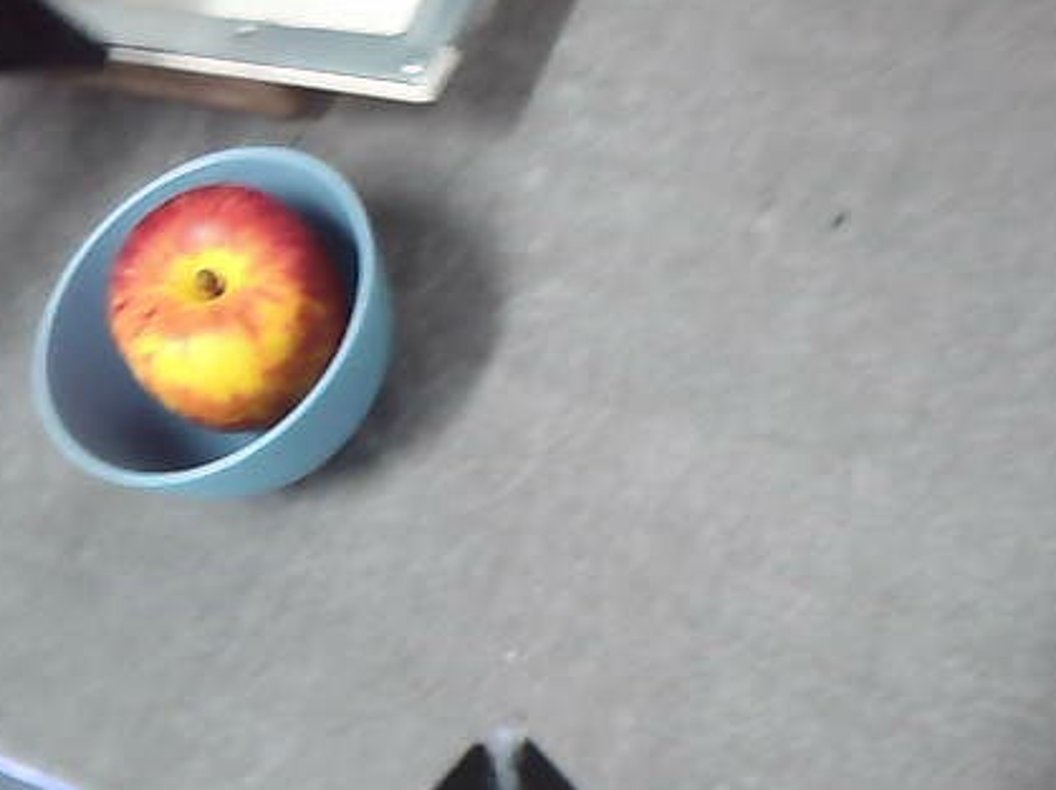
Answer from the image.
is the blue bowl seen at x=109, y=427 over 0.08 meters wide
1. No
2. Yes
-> 2. Yes
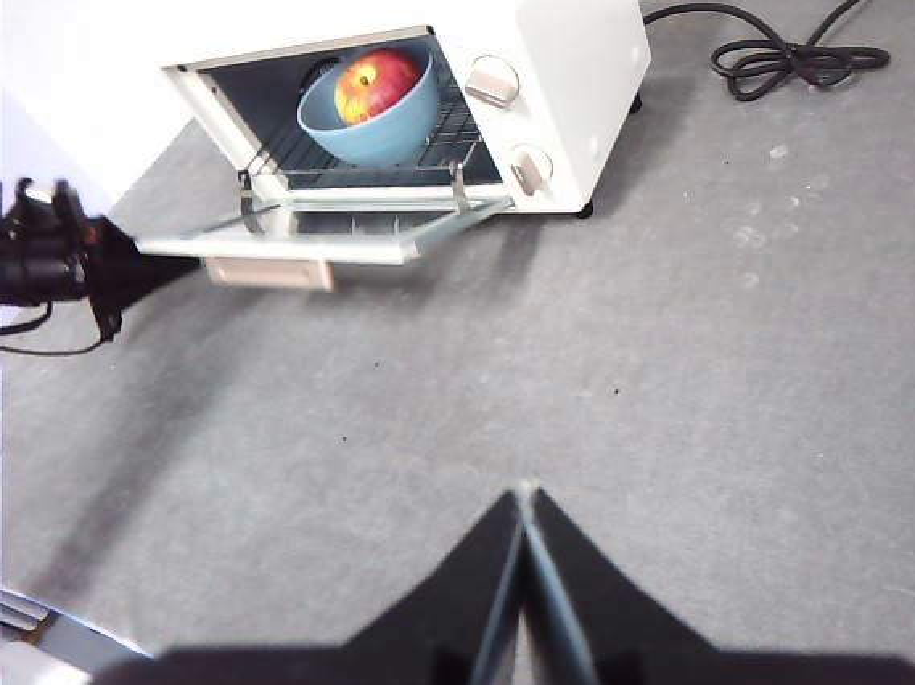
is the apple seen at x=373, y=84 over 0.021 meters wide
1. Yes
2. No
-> 1. Yes
